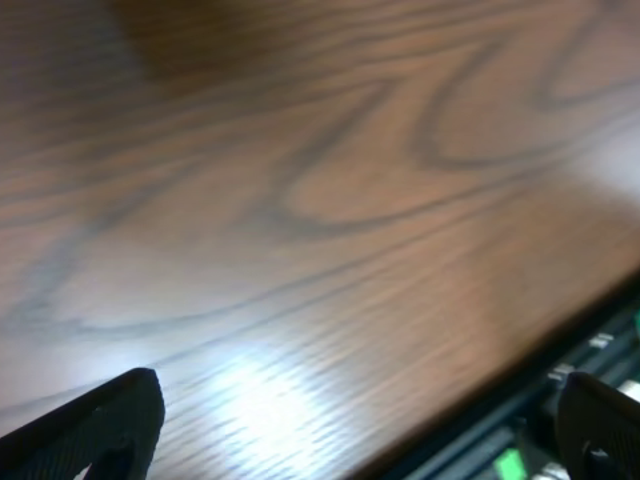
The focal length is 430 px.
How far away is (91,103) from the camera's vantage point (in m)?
0.191

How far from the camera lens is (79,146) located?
191mm

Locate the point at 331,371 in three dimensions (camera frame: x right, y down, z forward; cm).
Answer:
(0.7, 7.4, 24.3)

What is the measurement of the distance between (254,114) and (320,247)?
7.5 centimetres

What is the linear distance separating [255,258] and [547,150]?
0.202 m

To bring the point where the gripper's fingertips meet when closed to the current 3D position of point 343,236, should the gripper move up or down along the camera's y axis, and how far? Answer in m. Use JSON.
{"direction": "up", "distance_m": 0.036}

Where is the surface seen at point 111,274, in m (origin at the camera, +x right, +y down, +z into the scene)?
(-0.093, 0.015, 0.202)

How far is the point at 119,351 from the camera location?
207mm

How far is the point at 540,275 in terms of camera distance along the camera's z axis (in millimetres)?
286

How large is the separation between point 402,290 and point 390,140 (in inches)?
3.38

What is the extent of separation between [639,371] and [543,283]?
11.0 cm

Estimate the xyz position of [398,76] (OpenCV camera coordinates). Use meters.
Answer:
(0.043, -0.089, 0.234)

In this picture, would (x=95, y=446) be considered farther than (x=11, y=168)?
No

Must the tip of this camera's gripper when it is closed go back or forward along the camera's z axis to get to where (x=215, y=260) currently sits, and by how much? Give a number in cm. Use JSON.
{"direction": "forward", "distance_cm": 12.0}

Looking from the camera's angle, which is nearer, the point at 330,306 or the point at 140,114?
the point at 140,114

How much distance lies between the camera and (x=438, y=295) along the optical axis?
0.260 metres

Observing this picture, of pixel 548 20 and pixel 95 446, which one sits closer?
pixel 95 446

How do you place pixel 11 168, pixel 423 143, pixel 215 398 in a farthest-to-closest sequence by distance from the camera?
pixel 423 143, pixel 215 398, pixel 11 168

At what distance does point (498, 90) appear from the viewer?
0.840 ft

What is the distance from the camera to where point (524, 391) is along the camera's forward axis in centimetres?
26.8

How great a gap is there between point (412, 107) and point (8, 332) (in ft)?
0.721

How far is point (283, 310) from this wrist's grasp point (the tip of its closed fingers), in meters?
0.137

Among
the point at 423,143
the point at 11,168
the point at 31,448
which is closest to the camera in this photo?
the point at 31,448

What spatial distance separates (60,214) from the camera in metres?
0.192

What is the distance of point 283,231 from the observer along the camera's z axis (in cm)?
22.4

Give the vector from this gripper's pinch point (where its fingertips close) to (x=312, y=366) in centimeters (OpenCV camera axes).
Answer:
(-1.1, 3.5, 14.4)

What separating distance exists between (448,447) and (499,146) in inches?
7.33
